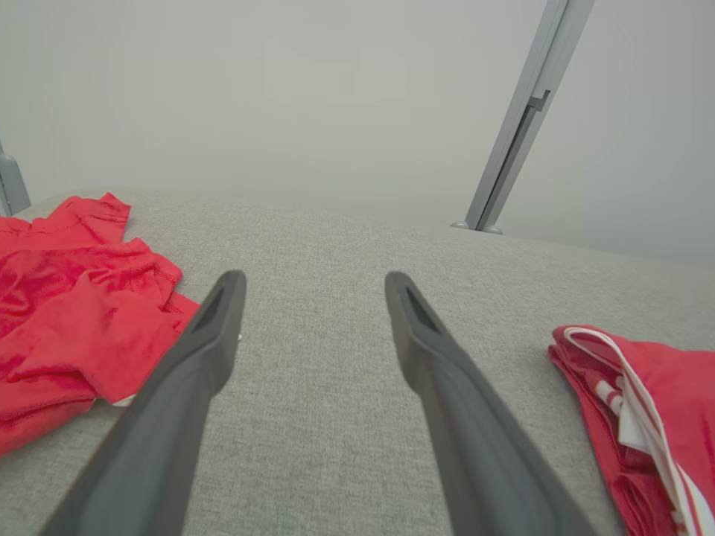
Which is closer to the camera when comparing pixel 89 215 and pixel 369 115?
pixel 89 215

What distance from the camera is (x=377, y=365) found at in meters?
0.241

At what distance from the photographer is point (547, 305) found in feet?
1.079

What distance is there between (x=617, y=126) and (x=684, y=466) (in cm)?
64.2

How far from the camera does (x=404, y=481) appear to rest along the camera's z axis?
0.616 ft

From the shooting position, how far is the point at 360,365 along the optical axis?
23.9 centimetres

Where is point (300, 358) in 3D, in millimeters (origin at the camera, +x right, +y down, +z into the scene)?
(-38, 59, 235)

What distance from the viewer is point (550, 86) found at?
60.9 centimetres

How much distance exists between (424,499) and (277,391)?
0.311 feet

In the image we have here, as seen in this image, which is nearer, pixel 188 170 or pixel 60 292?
pixel 60 292

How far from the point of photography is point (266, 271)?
303 millimetres

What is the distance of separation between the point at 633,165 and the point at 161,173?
89.4 centimetres

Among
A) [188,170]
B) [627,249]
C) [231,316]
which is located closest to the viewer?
[231,316]

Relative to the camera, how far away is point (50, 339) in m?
0.185

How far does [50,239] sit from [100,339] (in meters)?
0.154

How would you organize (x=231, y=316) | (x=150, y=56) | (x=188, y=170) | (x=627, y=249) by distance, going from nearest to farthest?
(x=231, y=316) < (x=150, y=56) < (x=188, y=170) < (x=627, y=249)

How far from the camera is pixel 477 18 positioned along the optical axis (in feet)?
1.810

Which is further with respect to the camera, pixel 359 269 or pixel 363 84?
pixel 363 84

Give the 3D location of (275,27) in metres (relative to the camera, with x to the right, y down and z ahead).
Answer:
(-0.130, -0.385, 0.553)

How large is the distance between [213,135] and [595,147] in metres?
0.692

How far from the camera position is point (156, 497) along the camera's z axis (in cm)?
5.4

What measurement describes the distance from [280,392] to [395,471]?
76mm

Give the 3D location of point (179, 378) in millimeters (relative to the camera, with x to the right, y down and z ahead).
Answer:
(-35, 22, 69)
